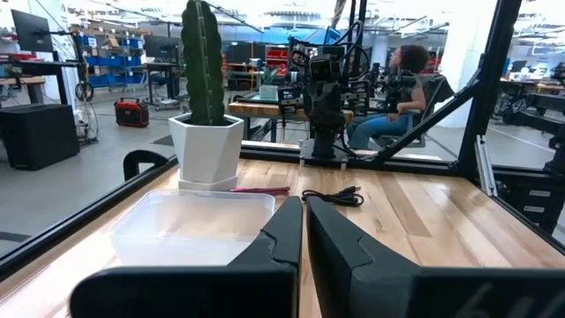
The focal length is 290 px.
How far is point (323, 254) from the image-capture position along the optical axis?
79 mm

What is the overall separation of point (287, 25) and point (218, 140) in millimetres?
4639

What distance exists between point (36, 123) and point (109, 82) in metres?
2.462

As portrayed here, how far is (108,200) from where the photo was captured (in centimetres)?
50.1

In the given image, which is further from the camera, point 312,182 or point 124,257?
point 312,182

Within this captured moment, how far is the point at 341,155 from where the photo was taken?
767 millimetres

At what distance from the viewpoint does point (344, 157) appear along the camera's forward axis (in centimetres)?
76.3

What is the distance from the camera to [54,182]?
248.9 centimetres

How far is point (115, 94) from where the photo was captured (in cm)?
536.7

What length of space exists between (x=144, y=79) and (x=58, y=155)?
9.010 ft

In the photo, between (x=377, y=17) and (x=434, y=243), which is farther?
(x=377, y=17)

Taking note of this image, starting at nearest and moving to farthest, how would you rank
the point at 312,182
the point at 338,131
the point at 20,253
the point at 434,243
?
the point at 20,253 < the point at 434,243 < the point at 312,182 < the point at 338,131

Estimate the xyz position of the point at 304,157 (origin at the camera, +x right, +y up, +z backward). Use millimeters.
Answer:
(52, 9, -761)

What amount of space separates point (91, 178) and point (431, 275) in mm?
3131

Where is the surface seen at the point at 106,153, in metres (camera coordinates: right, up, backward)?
(-2.054, 0.089, -3.269)

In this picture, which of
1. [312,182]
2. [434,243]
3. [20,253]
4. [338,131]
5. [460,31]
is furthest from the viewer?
[460,31]

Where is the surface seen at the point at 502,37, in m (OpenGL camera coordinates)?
(0.483, 0.273, -0.625)

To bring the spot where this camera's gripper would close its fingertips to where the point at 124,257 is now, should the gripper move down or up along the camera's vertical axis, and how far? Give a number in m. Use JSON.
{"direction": "down", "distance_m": 0.111}

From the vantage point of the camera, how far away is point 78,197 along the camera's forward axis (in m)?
2.264

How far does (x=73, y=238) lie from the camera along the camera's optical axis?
0.415m

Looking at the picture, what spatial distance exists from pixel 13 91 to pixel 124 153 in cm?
152.7

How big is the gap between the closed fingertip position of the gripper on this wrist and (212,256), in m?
0.324

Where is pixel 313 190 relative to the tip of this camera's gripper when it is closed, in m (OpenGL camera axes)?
(0.053, -0.044, -0.509)

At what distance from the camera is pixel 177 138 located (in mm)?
558

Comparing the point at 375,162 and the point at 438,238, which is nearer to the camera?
the point at 438,238

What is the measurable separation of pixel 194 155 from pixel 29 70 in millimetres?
3988

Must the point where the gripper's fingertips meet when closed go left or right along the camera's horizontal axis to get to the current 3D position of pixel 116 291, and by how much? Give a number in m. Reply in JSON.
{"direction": "left", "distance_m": 0.031}
